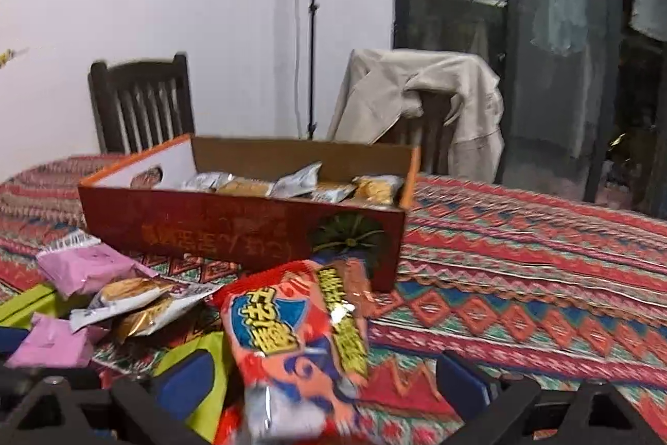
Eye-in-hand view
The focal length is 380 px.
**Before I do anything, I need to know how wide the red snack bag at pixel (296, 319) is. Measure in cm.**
approximately 6.7 cm

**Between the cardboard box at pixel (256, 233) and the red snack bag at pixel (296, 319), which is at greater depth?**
the cardboard box

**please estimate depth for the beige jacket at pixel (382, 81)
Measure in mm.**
approximately 1075 mm

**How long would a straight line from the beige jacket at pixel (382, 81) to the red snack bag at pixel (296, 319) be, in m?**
approximately 1.066 m

